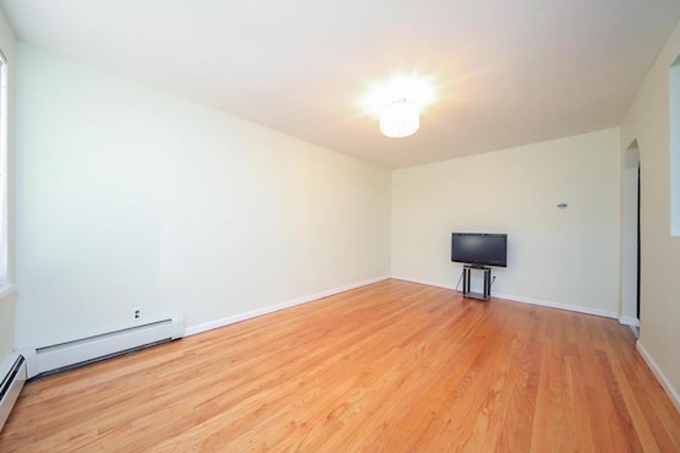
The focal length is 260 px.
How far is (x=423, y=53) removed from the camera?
2.11 meters

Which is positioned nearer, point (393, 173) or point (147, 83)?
point (147, 83)

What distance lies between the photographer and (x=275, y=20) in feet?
5.65

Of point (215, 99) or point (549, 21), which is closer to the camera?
point (549, 21)

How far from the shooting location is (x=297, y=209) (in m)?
3.91

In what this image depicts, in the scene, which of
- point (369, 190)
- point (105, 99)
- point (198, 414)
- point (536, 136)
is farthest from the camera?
point (369, 190)

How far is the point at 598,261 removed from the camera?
3885 mm

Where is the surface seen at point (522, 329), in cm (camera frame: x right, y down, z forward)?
(212, 123, 320)

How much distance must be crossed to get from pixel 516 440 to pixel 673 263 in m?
1.74

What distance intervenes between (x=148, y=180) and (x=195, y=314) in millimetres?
1493

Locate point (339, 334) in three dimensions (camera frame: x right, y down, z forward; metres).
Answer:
(-0.04, 1.22, 2.86)

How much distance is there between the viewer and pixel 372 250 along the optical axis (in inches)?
216

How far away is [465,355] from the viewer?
2483 mm

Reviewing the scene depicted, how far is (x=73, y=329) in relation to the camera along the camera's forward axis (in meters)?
1.98

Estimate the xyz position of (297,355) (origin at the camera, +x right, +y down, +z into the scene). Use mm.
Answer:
(-419, 1214, 2362)

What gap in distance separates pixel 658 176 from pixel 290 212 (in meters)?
3.61

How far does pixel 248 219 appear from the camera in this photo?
128 inches

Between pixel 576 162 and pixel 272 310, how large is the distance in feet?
16.0

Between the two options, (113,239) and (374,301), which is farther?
(374,301)

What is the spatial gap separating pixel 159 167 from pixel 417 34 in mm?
2569

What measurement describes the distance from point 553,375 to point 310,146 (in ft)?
12.6

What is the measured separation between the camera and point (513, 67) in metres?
2.34

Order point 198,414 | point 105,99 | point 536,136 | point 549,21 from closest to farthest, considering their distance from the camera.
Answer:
1. point 198,414
2. point 549,21
3. point 105,99
4. point 536,136
